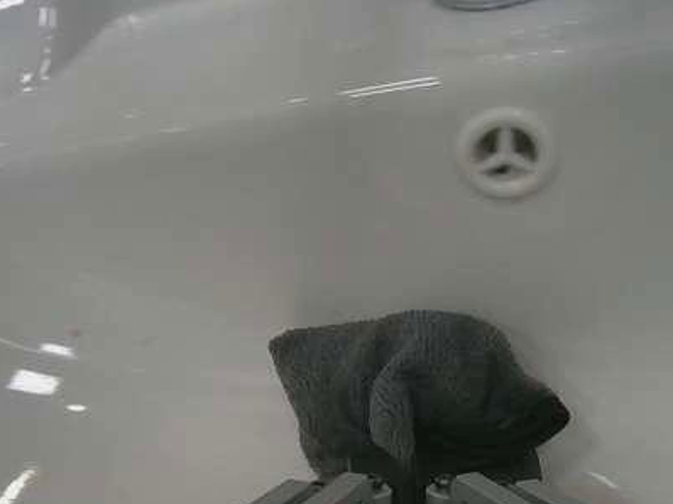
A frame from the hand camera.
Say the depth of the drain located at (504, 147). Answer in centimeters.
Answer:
Around 18.7 cm.
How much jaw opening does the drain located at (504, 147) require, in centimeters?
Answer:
Looks like 2.7 cm.
